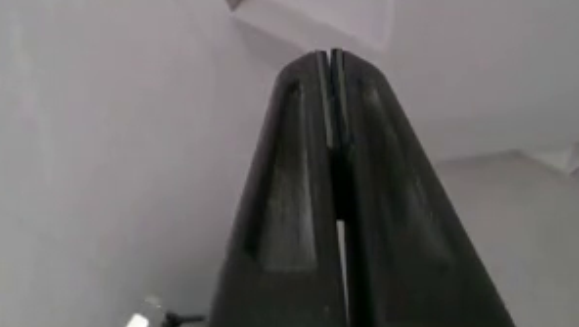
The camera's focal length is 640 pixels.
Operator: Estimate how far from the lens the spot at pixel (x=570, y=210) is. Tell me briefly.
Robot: 84.9 cm or so.
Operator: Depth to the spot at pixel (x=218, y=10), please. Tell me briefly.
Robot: About 98.4 cm.
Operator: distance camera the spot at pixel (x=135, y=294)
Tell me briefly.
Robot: Roughly 94.8 cm.
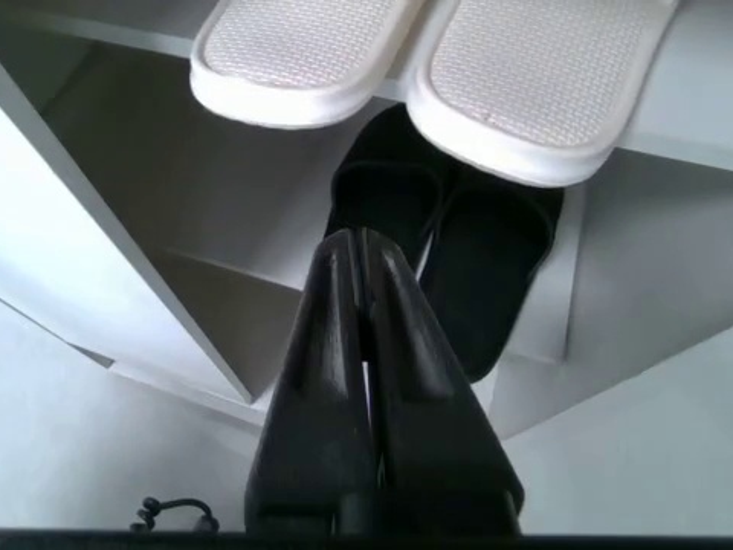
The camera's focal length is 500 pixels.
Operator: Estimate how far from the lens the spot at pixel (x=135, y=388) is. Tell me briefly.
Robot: 73.5 cm or so.
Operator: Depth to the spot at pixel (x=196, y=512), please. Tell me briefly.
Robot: About 67.0 cm.
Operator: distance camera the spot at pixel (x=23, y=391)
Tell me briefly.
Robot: Roughly 72.5 cm.
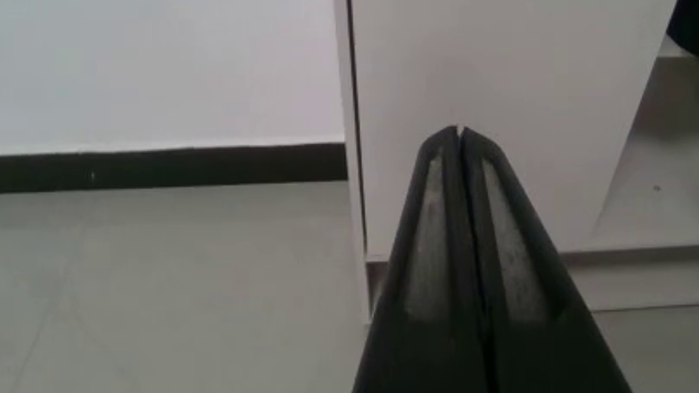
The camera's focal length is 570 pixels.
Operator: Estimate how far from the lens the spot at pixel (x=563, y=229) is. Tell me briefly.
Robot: 56.3 cm or so.
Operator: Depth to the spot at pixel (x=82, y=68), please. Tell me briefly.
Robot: About 74.7 cm.
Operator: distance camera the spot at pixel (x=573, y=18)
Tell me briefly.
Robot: Roughly 38.9 cm.
